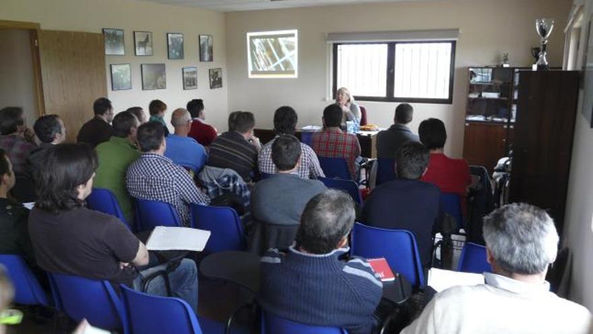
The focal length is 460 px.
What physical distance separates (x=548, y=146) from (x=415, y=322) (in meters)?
2.57

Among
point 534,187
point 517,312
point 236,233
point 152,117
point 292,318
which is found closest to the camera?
point 517,312

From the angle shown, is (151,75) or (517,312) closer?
(517,312)

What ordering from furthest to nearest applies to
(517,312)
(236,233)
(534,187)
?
(534,187), (236,233), (517,312)

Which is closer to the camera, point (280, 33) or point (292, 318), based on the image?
point (292, 318)

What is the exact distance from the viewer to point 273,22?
8.66 m

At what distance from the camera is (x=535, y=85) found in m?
3.39

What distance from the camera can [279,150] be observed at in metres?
2.84

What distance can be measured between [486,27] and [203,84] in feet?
16.4

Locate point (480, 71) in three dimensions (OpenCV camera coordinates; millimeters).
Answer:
(2755, -1436, 6969)

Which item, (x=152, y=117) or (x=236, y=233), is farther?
(x=152, y=117)

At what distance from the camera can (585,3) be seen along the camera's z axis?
3604mm

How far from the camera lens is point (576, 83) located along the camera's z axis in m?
3.32

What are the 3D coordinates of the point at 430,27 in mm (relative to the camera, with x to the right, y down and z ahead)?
(2139, -2220, 7391)

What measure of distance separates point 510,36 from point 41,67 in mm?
6536

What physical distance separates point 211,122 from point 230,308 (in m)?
6.43

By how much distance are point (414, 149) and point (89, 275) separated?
184cm

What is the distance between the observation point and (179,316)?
1.61 metres

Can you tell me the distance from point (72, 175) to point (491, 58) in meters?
6.57

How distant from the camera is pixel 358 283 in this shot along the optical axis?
1662mm

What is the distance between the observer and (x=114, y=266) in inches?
81.0

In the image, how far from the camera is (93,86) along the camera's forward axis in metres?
6.58

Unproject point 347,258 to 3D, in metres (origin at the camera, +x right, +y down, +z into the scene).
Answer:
(0.22, 0.39, 1.98)
